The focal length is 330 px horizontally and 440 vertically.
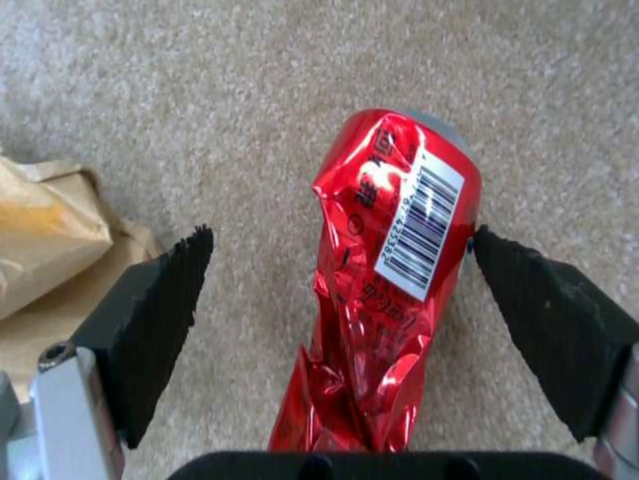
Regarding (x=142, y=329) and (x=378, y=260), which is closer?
(x=142, y=329)

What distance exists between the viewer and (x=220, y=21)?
0.180 meters

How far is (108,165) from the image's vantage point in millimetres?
185

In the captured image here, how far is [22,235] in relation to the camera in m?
0.131

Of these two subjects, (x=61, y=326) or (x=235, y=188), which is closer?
(x=61, y=326)

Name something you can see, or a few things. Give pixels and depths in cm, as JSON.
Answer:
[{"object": "crushed red can", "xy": [393, 267], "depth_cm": 11.9}]

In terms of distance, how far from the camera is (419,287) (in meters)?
0.120

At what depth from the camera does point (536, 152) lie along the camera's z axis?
0.146 meters

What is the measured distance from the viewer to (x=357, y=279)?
12.0 cm

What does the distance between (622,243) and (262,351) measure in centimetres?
16.4

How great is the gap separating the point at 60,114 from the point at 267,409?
0.600 feet

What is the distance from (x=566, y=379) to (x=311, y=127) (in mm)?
129

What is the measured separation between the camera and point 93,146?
0.617 ft

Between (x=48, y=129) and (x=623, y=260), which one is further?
(x=48, y=129)

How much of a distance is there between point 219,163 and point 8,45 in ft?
0.531

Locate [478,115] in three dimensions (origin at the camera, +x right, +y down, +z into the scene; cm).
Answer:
(7.4, -4.5, 15.2)

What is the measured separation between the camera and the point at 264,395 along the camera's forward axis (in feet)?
0.517

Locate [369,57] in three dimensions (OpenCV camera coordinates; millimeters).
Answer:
(24, -70, 163)
